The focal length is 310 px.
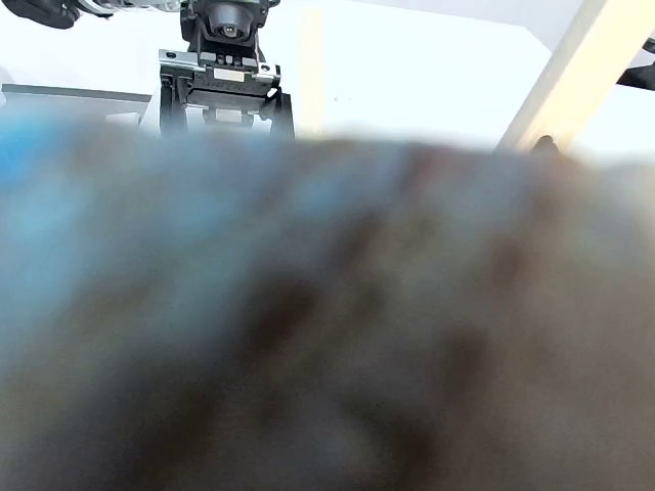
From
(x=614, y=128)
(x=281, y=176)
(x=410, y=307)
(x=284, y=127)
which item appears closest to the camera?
(x=410, y=307)

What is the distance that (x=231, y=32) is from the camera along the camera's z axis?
0.620 ft

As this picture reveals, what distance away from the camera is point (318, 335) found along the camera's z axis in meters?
0.061

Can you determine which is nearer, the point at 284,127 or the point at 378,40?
the point at 284,127

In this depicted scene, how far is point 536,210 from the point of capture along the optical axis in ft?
0.297

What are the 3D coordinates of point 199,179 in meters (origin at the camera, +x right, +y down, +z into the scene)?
(-0.034, -0.024, 0.089)

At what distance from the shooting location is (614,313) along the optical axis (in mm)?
67

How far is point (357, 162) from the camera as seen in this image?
98 millimetres

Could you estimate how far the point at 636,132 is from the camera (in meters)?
0.505

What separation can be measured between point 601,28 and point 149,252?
0.231 metres

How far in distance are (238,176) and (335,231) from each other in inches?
1.36

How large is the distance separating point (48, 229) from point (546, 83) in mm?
246

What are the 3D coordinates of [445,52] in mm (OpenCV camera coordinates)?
(236, -395, 584)

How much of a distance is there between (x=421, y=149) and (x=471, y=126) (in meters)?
0.430

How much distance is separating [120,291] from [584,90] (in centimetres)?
24.7

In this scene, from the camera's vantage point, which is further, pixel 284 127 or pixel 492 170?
pixel 284 127

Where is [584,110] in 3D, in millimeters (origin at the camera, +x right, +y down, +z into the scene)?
(159, -91, 185)

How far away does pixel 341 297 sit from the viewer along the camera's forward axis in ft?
0.219

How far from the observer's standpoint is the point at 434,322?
0.064 metres

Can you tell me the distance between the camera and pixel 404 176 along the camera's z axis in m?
0.095

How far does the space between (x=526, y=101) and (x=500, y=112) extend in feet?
1.173

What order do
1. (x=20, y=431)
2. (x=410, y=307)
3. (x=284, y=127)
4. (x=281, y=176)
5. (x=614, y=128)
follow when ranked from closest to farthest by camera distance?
(x=20, y=431), (x=410, y=307), (x=281, y=176), (x=284, y=127), (x=614, y=128)

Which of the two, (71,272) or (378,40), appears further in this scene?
(378,40)
